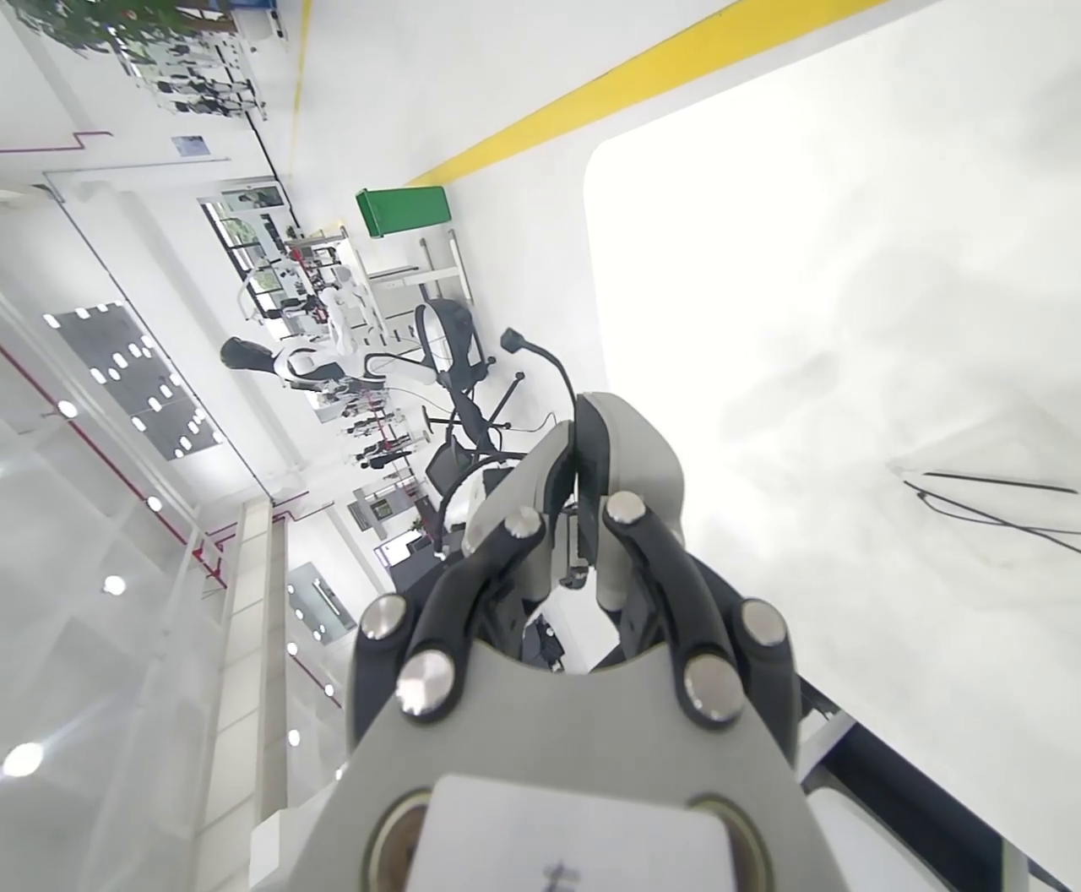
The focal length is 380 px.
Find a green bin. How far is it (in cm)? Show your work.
Location: (384, 209)
Endpoints: (362, 215), (445, 197)
Size in the image = sqrt((445 - 362)**2 + (215 - 197)**2) = 85 px
True size ~ 49.1 cm
Distance from the camera = focal length * true size / size in the image = 380 * 49.1 / 85 = 219.5 cm
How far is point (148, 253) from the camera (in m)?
5.589
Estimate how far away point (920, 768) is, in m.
0.360
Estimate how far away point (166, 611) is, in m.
5.219
